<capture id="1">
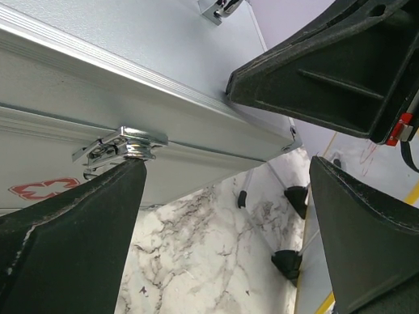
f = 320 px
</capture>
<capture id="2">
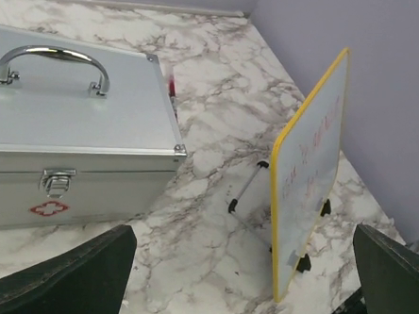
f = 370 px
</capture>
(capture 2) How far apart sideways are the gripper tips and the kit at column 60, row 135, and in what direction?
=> Roughly 18.2 cm left for the kit at column 60, row 135.
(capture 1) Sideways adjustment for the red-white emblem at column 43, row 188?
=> 11.2 cm left, more or less.
